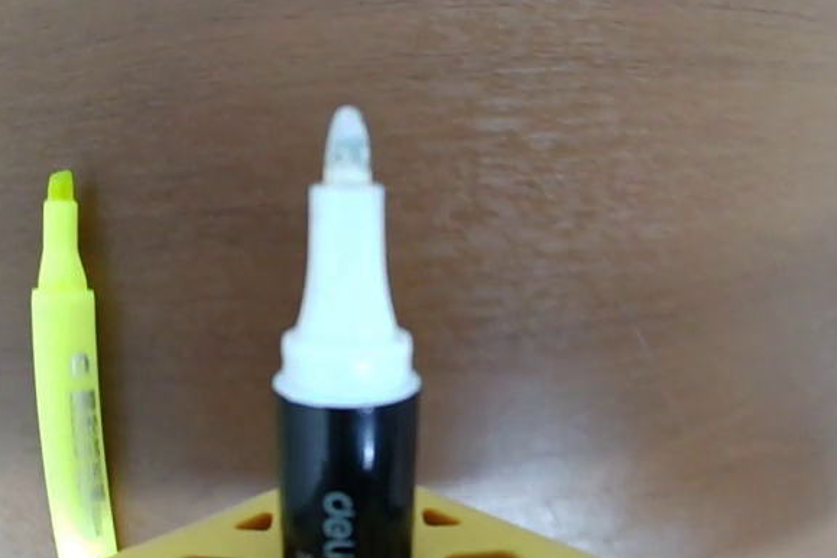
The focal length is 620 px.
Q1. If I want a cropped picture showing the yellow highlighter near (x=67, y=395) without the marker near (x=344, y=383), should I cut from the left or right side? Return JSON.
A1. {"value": "right"}

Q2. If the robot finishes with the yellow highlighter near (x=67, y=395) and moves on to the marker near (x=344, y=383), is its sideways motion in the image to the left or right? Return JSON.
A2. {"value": "right"}

